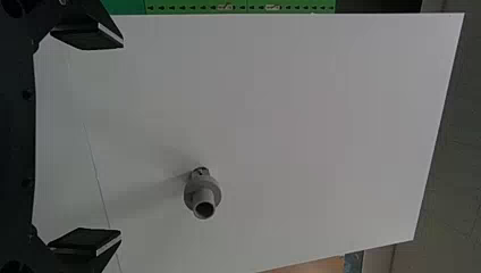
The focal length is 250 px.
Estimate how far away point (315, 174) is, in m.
0.57
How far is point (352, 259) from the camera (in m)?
1.48
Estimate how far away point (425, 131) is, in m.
0.60
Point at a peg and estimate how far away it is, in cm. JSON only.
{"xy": [203, 197], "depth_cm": 41.0}
